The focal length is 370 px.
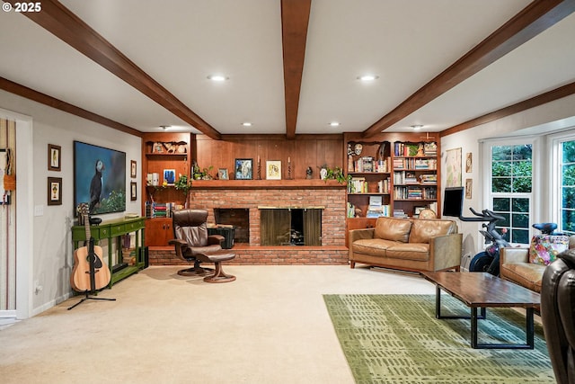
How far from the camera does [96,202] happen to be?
520cm

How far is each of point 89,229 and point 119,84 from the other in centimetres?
186

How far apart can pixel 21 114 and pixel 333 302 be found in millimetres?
3956

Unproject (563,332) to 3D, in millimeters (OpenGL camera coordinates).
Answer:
(867, -440, -1149)

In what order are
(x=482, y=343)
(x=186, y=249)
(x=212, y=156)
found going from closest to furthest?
(x=482, y=343) < (x=186, y=249) < (x=212, y=156)

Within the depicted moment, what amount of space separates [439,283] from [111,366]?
2961 mm

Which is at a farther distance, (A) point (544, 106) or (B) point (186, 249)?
(B) point (186, 249)

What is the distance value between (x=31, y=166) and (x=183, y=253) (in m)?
2.36

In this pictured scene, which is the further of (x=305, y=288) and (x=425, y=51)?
(x=305, y=288)

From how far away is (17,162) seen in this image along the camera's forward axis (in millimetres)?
3922

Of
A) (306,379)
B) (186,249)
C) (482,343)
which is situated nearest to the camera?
(306,379)

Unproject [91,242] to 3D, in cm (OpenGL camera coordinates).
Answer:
(-237, -61, -441)

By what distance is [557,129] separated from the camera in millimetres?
4598

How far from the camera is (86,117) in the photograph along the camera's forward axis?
16.3ft

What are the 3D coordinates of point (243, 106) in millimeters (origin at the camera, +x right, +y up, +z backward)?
(-578, 1132, -4855)

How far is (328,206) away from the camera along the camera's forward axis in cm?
707

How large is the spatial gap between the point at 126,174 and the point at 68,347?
3.61 meters

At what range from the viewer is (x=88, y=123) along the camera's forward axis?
16.6ft

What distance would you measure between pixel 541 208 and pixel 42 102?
646cm

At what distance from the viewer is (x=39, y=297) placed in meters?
4.05

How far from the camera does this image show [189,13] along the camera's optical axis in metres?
2.27

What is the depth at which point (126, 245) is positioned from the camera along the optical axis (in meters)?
5.99

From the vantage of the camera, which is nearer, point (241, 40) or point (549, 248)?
point (241, 40)
